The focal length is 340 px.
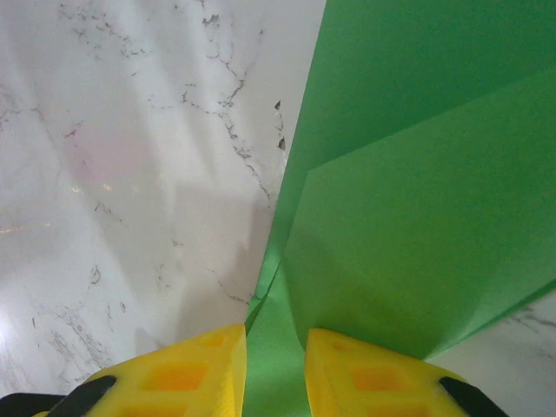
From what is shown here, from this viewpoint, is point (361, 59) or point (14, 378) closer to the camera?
point (361, 59)

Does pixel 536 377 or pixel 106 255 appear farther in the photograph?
pixel 106 255

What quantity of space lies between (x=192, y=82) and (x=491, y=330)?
0.340ft

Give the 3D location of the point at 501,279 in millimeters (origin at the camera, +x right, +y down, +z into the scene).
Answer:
(41, 12, 61)

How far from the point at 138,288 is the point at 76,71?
102 millimetres

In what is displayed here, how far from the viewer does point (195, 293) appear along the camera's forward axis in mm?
122

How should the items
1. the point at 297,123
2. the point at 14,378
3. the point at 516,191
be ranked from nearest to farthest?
the point at 516,191
the point at 297,123
the point at 14,378

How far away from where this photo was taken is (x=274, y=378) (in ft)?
0.324

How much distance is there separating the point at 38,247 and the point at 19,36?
122mm

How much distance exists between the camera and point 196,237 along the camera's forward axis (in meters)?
0.118

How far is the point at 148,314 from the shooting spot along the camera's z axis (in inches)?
5.67

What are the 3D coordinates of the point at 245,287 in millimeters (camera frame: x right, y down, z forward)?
(-10, 24, 107)

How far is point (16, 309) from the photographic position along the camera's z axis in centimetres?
26.2

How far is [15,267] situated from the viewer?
0.249 meters

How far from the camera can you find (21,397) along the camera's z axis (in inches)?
4.50

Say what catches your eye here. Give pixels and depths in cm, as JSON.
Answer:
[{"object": "marble bench", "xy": [131, 174], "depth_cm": 13.7}]

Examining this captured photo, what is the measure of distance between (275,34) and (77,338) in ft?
0.647

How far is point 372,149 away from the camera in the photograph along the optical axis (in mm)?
71
